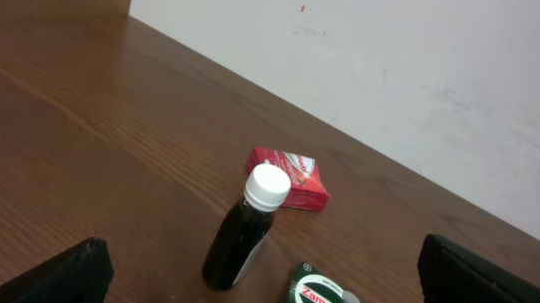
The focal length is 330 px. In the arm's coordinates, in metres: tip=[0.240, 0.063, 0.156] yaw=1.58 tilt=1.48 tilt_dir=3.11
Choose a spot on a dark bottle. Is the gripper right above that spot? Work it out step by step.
Dark bottle: pixel (247, 223)
Going straight down, the gripper lands: below the image
Offset right in the image: about 0.030 m
Offset up in the image: about 0.100 m
Image right, in the arm's axes = (cos(yaw), sin(yaw)) = (cos(1.58), sin(1.58)) = (-0.009, 1.000)
Image up, in the arm's axes = (-sin(yaw), cos(yaw)) = (-1.000, -0.009)
Move = offset right * image right + offset up * image up = 0.030 * (-0.009, 1.000) + 0.100 * (-1.000, -0.009) = (-0.100, 0.029) m
New position = tip + move = (0.240, 0.063) + (-0.100, 0.029) = (0.140, 0.092) m
Distance to move = sqrt((-0.100)^2 + 0.029^2) = 0.104 m
Lined up (within 0.02 m)? 0.104 >= 0.02, so no
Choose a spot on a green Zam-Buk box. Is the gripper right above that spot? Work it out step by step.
Green Zam-Buk box: pixel (318, 299)
Going straight down, the gripper lands: below the image
Offset right in the image: about 0.112 m
Offset up in the image: about 0.092 m
Image right, in the arm's axes = (cos(yaw), sin(yaw)) = (cos(1.58), sin(1.58)) = (-0.009, 1.000)
Image up, in the arm's axes = (-sin(yaw), cos(yaw)) = (-1.000, -0.009)
Move = offset right * image right + offset up * image up = 0.112 * (-0.009, 1.000) + 0.092 * (-1.000, -0.009) = (-0.093, 0.111) m
New position = tip + move = (0.240, 0.063) + (-0.093, 0.111) = (0.147, 0.174) m
Distance to move = sqrt((-0.093)^2 + 0.111^2) = 0.145 m
Lined up (within 0.02 m)? 0.145 >= 0.02, so no
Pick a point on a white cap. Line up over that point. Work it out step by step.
White cap: pixel (267, 189)
Going straight down, the gripper lands: below the image
Offset right in the image: about 0.032 m
Offset up in the image: about 0.105 m
Image right, in the arm's axes = (cos(yaw), sin(yaw)) = (cos(1.58), sin(1.58)) = (-0.009, 1.000)
Image up, in the arm's axes = (-sin(yaw), cos(yaw)) = (-1.000, -0.009)
Move = offset right * image right + offset up * image up = 0.032 * (-0.009, 1.000) + 0.105 * (-1.000, -0.009) = (-0.105, 0.031) m
New position = tip + move = (0.240, 0.063) + (-0.105, 0.031) = (0.135, 0.094) m
Distance to move = sqrt((-0.105)^2 + 0.031^2) = 0.109 m
Lined up to begin with (within 0.02 m)? 0.109 >= 0.02, so no
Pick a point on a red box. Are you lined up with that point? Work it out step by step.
Red box: pixel (309, 196)
Going straight down, the gripper lands: below the image
Offset right in the image: about 0.123 m
Offset up in the image: about 0.221 m
Image right, in the arm's axes = (cos(yaw), sin(yaw)) = (cos(1.58), sin(1.58)) = (-0.009, 1.000)
Image up, in the arm's axes = (-sin(yaw), cos(yaw)) = (-1.000, -0.009)
Move = offset right * image right + offset up * image up = 0.123 * (-0.009, 1.000) + 0.221 * (-1.000, -0.009) = (-0.222, 0.121) m
New position = tip + move = (0.240, 0.063) + (-0.222, 0.121) = (0.018, 0.184) m
Distance to move = sqrt((-0.222)^2 + 0.121^2) = 0.253 m
Lined up (within 0.02 m)? 0.253 >= 0.02, so no
